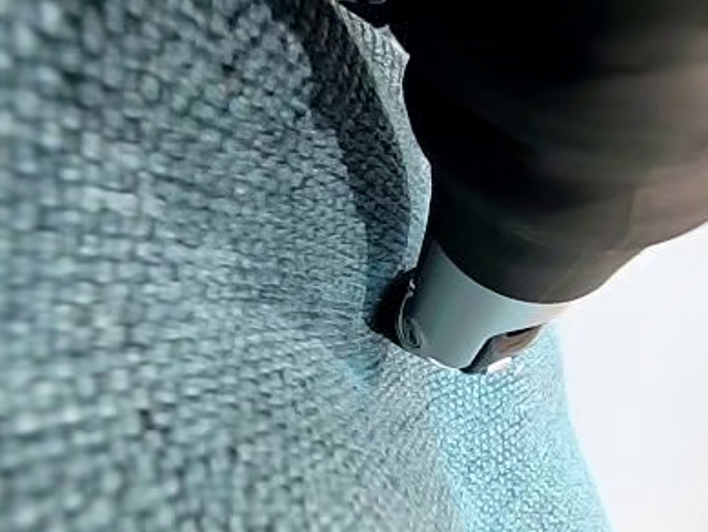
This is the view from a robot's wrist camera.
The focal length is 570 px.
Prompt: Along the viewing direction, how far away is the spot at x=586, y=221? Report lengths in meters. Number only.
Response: 0.068

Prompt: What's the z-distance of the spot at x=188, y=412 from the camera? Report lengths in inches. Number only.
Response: 2.7

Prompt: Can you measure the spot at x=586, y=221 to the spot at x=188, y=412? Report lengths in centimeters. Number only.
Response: 5.2

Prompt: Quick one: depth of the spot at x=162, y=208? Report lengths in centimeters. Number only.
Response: 6.6

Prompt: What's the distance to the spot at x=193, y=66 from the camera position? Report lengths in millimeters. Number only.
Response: 68

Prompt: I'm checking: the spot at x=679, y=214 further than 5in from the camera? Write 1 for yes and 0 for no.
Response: 0

